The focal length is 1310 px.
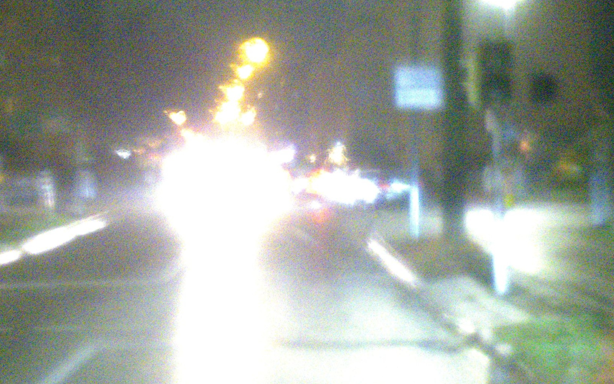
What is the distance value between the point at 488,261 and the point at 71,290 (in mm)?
5670

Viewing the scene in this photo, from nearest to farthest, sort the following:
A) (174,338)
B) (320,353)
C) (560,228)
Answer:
(320,353)
(174,338)
(560,228)

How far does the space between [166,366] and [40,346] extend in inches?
72.1

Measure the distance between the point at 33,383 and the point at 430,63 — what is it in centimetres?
1692

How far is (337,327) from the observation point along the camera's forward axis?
12816 mm

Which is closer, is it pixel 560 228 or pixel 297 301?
pixel 297 301

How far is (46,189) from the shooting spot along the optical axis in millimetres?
37162

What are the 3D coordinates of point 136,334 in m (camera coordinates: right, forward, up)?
(-1.55, 11.96, -1.29)

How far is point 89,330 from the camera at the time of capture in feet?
40.1

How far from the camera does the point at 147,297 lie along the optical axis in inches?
597

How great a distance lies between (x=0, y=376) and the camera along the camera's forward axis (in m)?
9.59

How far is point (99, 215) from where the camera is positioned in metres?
37.3

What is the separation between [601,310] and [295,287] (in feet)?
19.0

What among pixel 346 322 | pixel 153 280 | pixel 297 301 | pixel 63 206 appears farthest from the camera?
pixel 63 206

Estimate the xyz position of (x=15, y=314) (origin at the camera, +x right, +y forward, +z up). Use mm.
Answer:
(-3158, 14170, -1312)

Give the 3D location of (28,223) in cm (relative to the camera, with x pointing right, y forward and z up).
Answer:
(-677, 3186, -75)

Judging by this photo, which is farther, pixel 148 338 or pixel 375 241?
pixel 375 241

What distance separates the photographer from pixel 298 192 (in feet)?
168

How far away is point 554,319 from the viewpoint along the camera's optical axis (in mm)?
11520

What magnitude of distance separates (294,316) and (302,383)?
4310mm

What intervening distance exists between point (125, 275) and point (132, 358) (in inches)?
309

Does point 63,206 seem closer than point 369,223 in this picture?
No

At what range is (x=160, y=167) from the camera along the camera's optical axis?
70742 mm
